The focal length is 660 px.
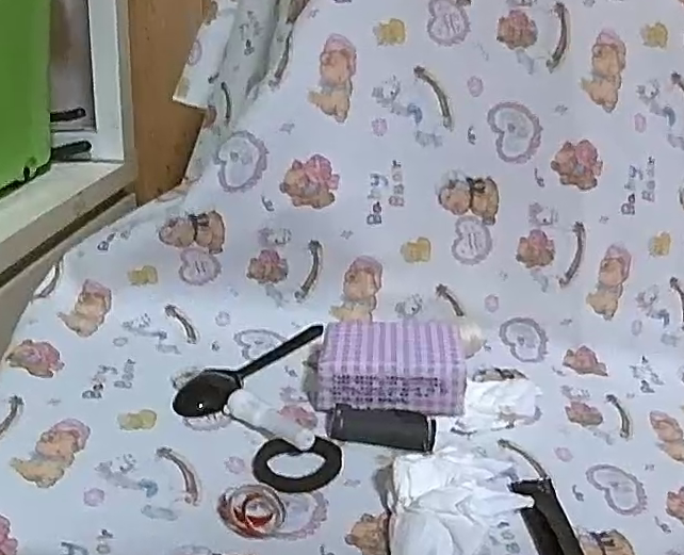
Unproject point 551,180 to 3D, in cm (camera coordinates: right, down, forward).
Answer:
(13.0, -6.2, 38.8)

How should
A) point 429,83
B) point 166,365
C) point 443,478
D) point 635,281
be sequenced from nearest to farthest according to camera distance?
point 443,478 < point 166,365 < point 429,83 < point 635,281

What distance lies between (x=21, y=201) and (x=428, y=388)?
395mm

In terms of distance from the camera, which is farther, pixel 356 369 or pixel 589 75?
pixel 589 75

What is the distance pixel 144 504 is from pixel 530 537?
0.17 meters

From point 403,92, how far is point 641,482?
0.25 metres

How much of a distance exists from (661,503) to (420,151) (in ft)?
0.77

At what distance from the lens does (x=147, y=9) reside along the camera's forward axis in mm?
673

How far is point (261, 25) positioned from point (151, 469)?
399mm

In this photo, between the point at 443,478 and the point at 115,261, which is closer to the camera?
the point at 443,478

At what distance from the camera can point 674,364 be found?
0.42 m

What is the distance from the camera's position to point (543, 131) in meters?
0.38

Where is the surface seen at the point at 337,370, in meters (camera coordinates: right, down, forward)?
(-0.002, 0.044, 0.312)

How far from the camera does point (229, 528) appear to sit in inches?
9.58

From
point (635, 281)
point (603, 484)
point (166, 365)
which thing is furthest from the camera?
point (635, 281)

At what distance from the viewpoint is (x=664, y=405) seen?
37.6 centimetres

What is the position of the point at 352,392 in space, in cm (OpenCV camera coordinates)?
(0.5, 5.5, 31.5)

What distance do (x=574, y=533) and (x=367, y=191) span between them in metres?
0.22

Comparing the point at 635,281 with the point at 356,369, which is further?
the point at 635,281

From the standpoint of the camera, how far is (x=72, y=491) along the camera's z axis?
0.815 ft

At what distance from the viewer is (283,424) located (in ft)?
1.02

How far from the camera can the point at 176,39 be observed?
666mm

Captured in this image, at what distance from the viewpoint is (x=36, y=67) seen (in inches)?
20.81
